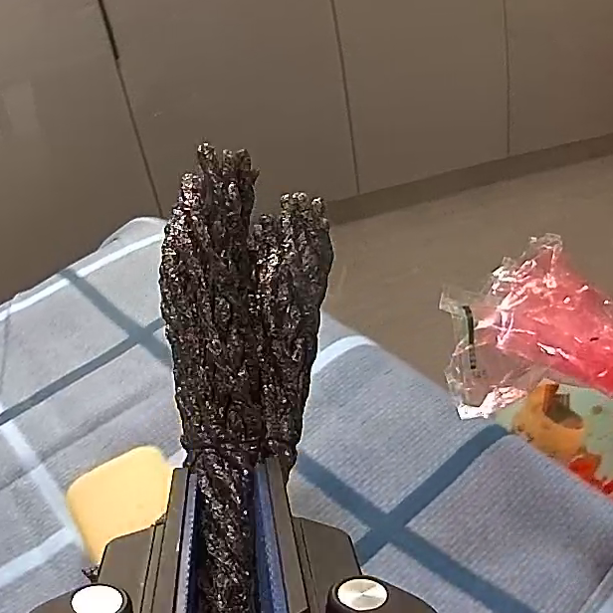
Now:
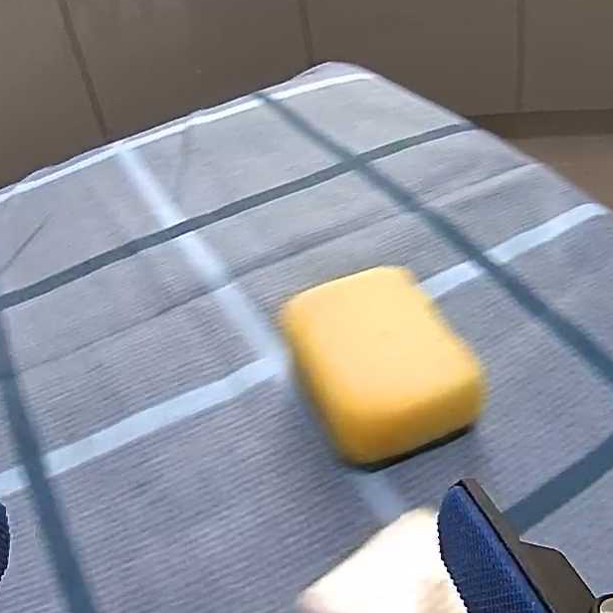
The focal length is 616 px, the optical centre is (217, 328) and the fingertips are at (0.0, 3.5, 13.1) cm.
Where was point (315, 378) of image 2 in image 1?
[92, 545]
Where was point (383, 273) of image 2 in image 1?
[144, 451]
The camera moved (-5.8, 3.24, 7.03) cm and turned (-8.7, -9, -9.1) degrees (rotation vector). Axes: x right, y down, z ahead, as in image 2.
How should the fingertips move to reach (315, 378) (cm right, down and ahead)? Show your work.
In image 1: (92, 545)
Lens distortion: too large to triangulate
Depth by eye ≈ 19.8 cm
Right of the camera = (x − centre x) × depth ÷ focal length = (315 − 217) × 19.8 ÷ 616 = 3.2 cm
Down from the camera = (y − centre y) × depth ÷ focal length = (378 − 328) × 19.8 ÷ 616 = 1.6 cm
From the fingertips = (right, down, depth) − fingertips = (3.2, 1.6, 19.8) − (0.0, 3.5, 13.1) = (3.2, -1.9, 6.7) cm
Between the fingers? no
